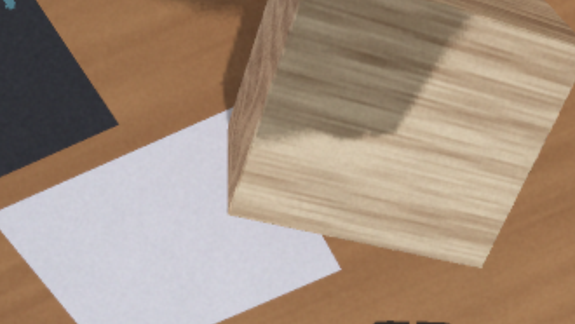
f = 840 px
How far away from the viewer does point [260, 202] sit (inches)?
6.5

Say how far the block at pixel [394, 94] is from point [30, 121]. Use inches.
3.5

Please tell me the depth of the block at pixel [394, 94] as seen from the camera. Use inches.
6.1

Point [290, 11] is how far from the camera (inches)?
6.0

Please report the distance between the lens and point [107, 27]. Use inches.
7.4

